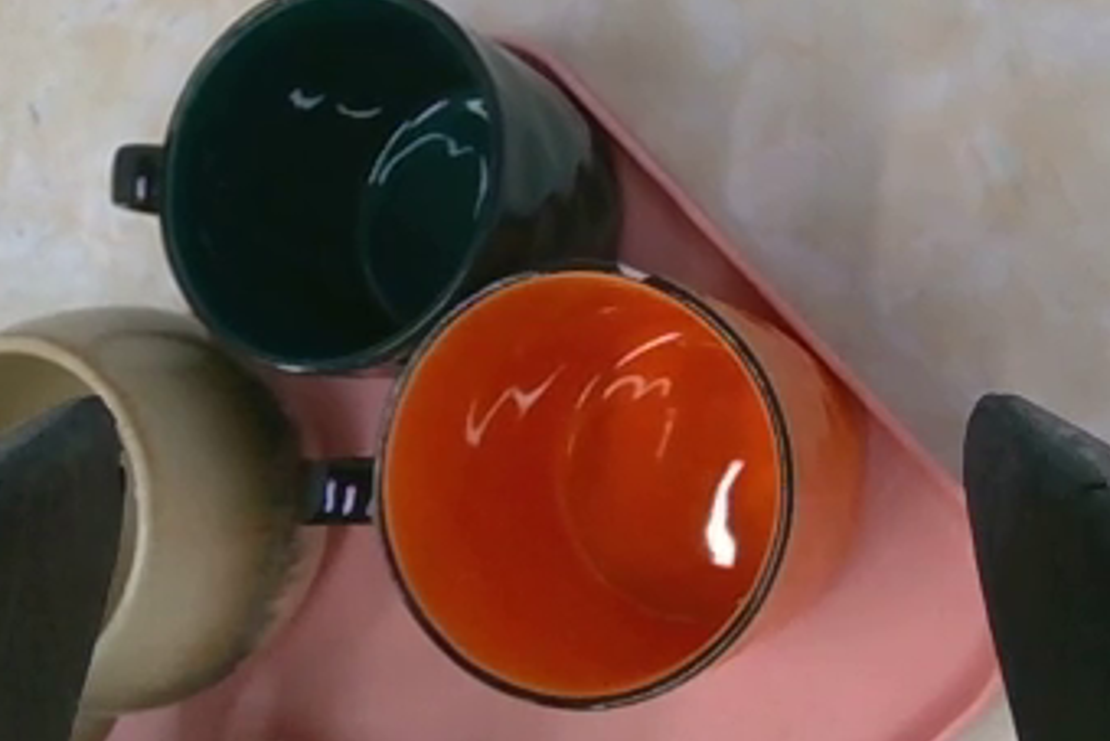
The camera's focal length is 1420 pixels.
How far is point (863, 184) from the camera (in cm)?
35.5
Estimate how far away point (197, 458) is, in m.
0.322
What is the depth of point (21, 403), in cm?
35.4
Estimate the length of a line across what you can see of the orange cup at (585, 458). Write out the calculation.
Real size ≈ 9.0 cm
Endpoints: (445, 318), (759, 632)
Size in the image = sqrt((759 - 445)^2 + (632 - 318)^2) = 444 px
